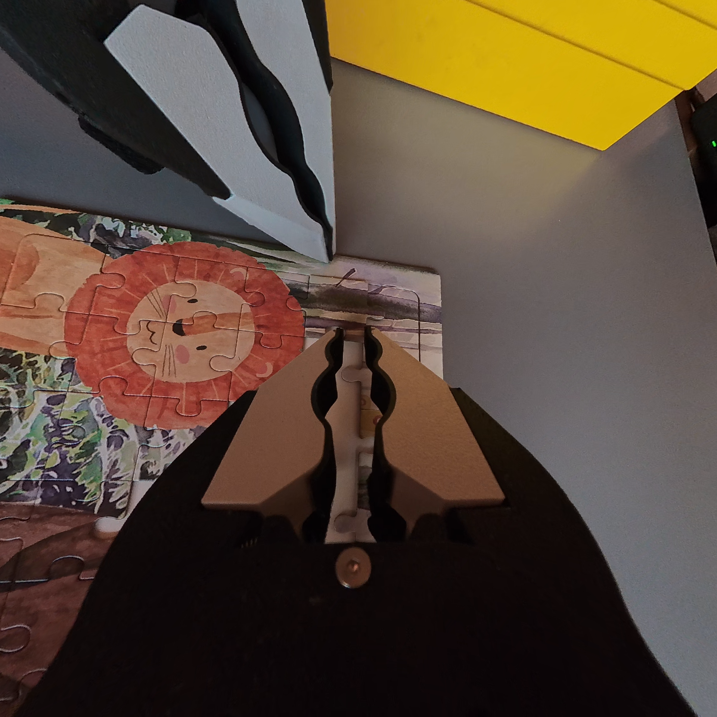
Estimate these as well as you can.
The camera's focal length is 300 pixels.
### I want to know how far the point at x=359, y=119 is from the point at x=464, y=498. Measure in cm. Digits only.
22.5

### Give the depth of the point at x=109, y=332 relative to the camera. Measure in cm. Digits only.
13.3

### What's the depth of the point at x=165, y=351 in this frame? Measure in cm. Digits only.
13.6

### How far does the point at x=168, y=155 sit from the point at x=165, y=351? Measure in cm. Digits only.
8.2

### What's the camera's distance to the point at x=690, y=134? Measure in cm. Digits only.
27.7

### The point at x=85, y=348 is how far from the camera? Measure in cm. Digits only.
12.9

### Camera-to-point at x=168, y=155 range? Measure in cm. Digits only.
8.5

